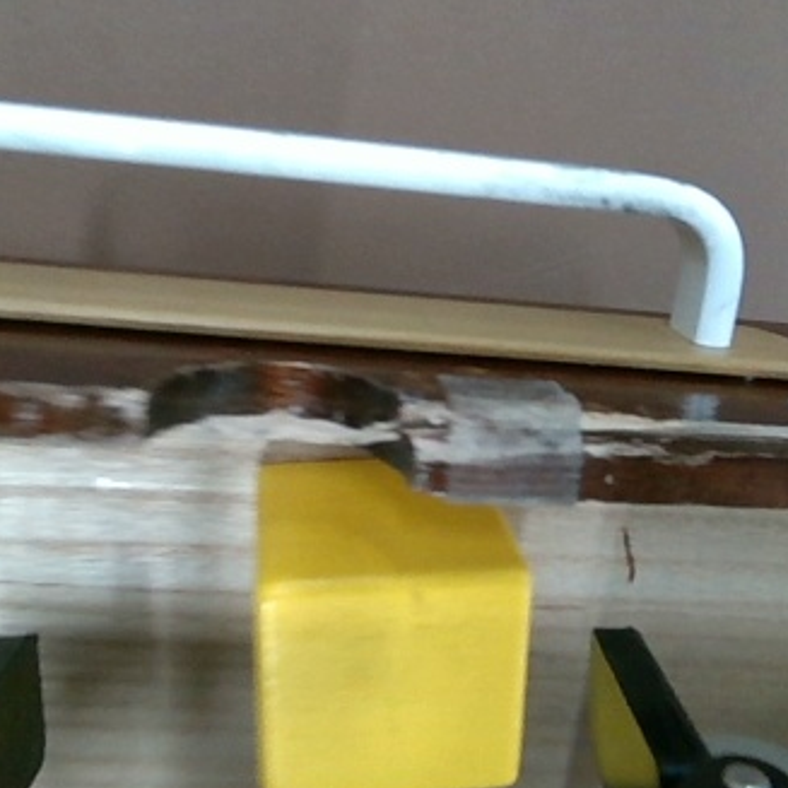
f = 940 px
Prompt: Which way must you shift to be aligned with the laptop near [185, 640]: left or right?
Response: Laptop not visible.

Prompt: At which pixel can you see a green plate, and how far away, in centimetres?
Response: Not in frame.

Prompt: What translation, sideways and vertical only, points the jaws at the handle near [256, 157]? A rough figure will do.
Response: Left 1 cm / up 9 cm.

